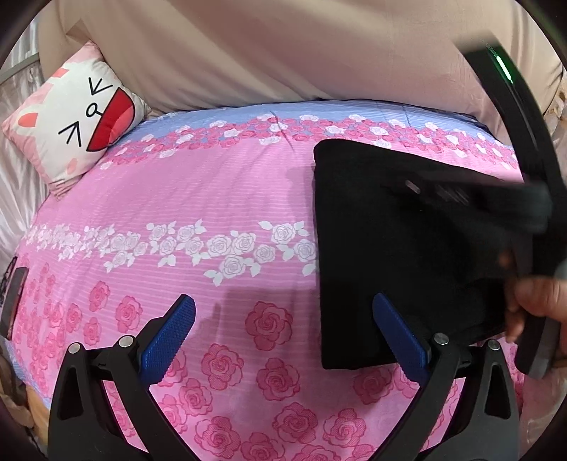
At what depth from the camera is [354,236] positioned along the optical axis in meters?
0.154

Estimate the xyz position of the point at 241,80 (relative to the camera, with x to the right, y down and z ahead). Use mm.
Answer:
(-90, -337, 397)

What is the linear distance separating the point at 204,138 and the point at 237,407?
412 millimetres

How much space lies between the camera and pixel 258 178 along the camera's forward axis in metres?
0.272

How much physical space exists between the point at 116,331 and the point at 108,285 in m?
0.059

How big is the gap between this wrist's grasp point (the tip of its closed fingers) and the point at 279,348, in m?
0.051

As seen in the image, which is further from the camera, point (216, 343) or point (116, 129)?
point (116, 129)

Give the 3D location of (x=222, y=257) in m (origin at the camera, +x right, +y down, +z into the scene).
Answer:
(-0.056, 0.024, 0.198)

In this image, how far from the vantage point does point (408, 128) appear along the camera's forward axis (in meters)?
0.370

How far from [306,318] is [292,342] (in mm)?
22

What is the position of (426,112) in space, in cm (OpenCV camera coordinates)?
(37.2, -30.7, 40.9)

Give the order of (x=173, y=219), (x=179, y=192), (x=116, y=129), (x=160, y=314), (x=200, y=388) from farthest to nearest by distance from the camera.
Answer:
1. (x=116, y=129)
2. (x=179, y=192)
3. (x=173, y=219)
4. (x=160, y=314)
5. (x=200, y=388)

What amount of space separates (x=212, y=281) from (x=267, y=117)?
36.4 cm

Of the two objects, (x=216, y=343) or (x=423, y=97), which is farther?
(x=423, y=97)

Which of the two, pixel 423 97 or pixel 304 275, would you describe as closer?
pixel 304 275

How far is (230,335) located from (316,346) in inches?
2.58

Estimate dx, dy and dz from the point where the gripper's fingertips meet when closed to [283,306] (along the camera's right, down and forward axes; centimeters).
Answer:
(0.1, 2.4, 3.4)

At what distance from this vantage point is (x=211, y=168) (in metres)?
0.297

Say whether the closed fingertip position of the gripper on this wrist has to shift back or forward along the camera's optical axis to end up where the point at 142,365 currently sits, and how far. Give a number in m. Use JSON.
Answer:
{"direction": "back", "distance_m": 0.076}

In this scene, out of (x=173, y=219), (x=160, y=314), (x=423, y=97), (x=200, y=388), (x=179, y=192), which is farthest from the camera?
(x=423, y=97)

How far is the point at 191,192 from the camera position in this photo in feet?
0.868

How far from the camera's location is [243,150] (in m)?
0.324

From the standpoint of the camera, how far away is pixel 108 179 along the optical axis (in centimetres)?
32.5

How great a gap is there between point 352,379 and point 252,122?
0.440m

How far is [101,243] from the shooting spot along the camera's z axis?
217 mm

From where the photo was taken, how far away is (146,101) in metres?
0.446

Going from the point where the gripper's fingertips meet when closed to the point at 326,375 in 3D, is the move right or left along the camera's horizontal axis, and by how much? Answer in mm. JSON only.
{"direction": "right", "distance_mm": 31}
